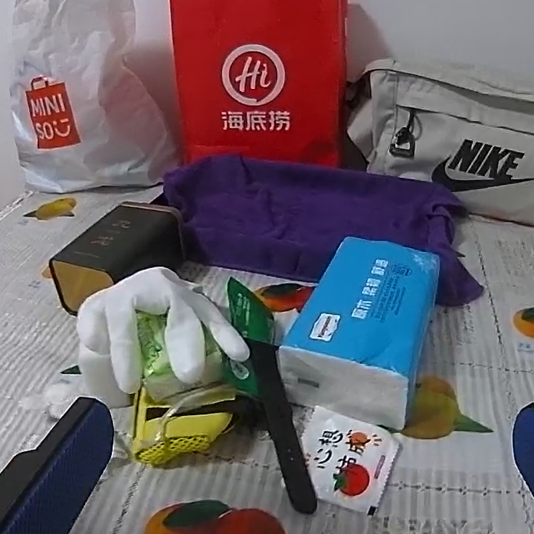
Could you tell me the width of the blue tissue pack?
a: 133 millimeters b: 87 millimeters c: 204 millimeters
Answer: b
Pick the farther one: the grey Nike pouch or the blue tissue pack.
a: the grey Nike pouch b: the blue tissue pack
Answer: a
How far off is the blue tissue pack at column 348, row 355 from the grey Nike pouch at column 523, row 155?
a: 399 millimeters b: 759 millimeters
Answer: a
